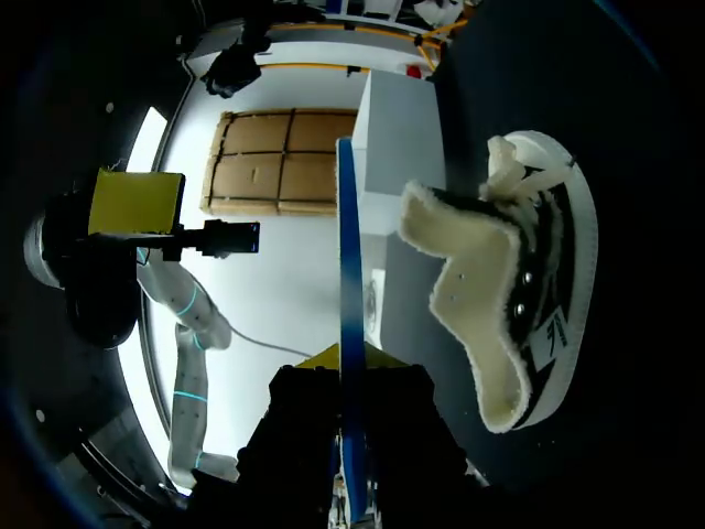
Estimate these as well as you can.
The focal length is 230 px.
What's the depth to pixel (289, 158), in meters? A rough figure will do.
Estimated at 1.38 meters.
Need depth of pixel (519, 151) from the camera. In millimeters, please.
136 millimeters from the camera.
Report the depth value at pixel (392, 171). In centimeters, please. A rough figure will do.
It's about 35 centimeters away.
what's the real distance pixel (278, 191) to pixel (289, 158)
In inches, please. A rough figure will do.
9 inches or so.
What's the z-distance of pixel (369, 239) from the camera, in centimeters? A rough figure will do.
It's roughly 155 centimeters from the lens.
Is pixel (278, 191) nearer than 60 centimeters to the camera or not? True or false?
false
